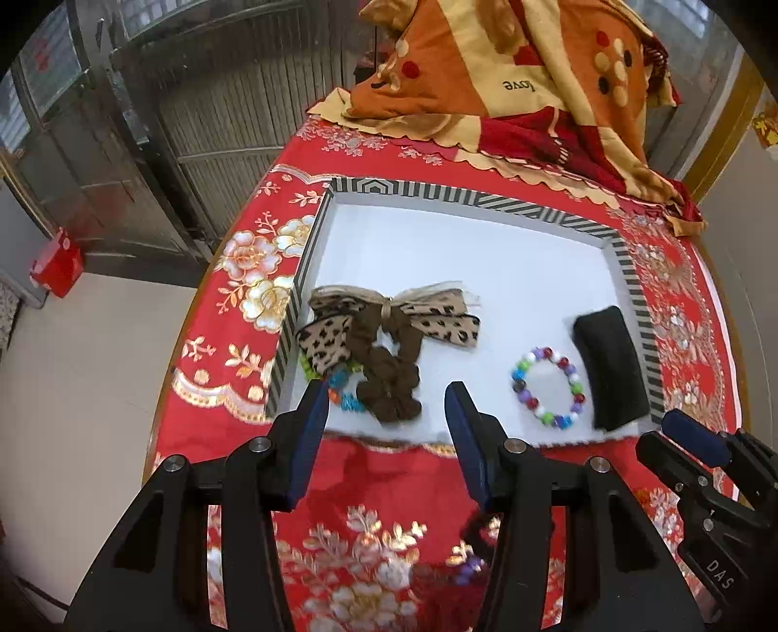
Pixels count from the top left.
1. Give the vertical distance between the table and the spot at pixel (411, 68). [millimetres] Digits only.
85
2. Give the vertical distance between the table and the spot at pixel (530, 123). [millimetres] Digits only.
38
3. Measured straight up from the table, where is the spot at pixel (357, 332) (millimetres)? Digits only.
32
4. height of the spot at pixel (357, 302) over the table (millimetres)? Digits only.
28
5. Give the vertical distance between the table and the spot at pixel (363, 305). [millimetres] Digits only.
27
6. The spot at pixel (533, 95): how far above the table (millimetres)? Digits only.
78
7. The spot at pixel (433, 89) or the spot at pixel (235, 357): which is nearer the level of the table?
spot at pixel (235, 357)
